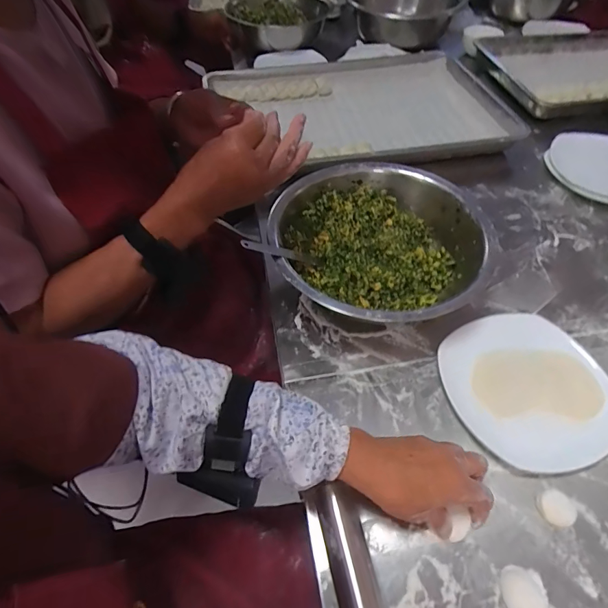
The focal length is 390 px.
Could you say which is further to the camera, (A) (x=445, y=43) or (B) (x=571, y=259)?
(A) (x=445, y=43)

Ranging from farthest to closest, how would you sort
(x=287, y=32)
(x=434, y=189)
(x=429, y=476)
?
(x=287, y=32), (x=434, y=189), (x=429, y=476)

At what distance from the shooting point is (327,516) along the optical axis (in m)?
0.337

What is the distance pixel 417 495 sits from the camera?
1.006 ft

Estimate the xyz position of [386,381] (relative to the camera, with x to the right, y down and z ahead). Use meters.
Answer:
(0.097, 0.092, 0.454)

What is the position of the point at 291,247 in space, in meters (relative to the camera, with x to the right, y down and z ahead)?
(-0.016, -0.075, 0.511)

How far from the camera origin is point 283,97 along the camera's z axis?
2.903 feet

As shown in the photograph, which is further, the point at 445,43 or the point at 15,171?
the point at 445,43

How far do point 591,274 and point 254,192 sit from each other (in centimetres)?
49.0

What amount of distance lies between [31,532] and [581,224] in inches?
29.86

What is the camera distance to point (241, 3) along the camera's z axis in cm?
103.5

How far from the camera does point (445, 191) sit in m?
0.533

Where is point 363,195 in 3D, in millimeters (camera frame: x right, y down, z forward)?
(89, -163, 577)

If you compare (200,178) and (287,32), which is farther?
(287,32)

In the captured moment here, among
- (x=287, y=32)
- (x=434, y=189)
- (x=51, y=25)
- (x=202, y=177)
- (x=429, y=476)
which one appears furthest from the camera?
(x=287, y=32)

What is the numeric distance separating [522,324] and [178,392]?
396 mm

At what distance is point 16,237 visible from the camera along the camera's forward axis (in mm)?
326

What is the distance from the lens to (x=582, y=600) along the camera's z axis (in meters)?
0.329

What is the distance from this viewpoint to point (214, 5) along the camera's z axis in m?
1.325

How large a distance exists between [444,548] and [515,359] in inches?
8.55

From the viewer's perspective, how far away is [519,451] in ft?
1.310

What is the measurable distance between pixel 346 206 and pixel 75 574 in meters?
0.481

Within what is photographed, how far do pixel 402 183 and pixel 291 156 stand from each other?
0.779 ft
